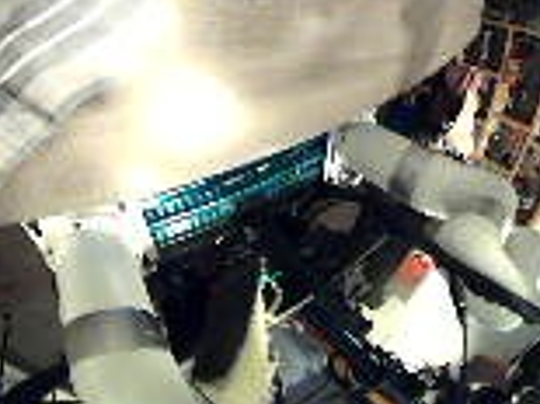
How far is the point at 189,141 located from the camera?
0.191 metres

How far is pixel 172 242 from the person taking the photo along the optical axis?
0.398 m

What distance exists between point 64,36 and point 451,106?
1.899 m

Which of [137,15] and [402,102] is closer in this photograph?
[137,15]

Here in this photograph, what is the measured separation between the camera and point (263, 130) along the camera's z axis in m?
0.231

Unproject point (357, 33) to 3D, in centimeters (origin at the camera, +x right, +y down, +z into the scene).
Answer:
(9.8, -16.2, 23.0)

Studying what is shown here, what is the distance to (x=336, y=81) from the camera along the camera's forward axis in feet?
0.832

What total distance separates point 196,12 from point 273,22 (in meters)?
0.065

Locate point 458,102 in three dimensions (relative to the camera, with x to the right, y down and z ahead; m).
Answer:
(1.194, -0.475, 1.412)

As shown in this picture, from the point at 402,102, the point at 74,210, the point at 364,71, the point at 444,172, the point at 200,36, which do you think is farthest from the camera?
the point at 402,102

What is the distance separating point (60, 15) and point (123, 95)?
65mm

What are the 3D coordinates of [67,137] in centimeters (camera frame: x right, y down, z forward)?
(-12.4, -2.9, 13.3)

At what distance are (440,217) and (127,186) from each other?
422 mm

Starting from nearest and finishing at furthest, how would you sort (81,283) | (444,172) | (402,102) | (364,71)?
(81,283) < (364,71) < (444,172) < (402,102)

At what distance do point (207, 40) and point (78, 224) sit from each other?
0.816 feet

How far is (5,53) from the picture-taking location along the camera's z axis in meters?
0.074

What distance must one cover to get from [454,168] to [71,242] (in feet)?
1.667

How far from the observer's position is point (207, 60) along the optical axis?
6.11 inches

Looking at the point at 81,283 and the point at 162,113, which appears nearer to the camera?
the point at 162,113

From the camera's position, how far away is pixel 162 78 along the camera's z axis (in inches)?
5.69

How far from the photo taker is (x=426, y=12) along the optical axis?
307mm

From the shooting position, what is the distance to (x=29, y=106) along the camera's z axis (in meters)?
0.096
